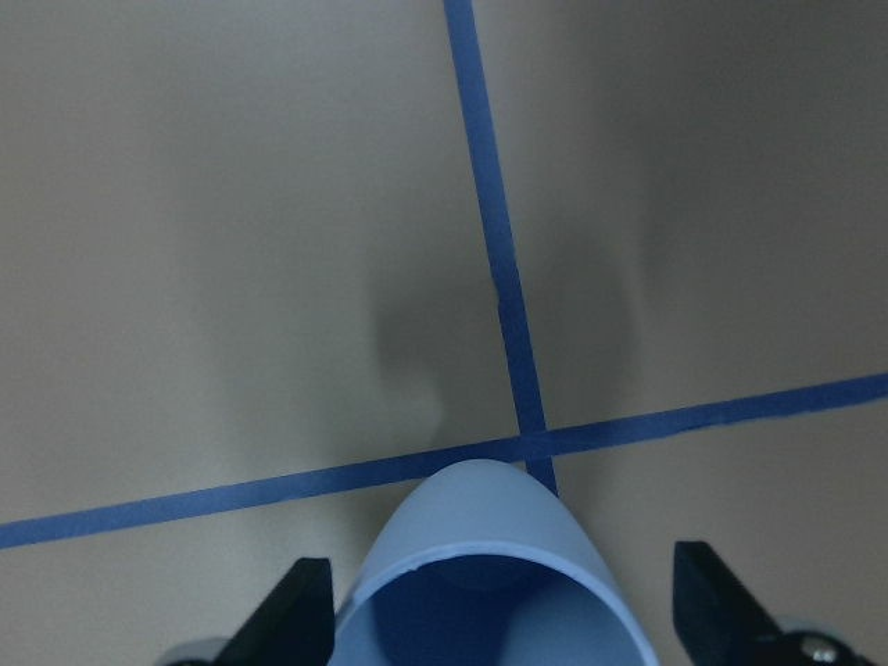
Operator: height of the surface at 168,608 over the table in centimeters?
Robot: 0.0 centimetres
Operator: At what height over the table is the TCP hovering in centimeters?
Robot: 8.1 centimetres
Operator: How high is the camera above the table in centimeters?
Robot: 23.6 centimetres
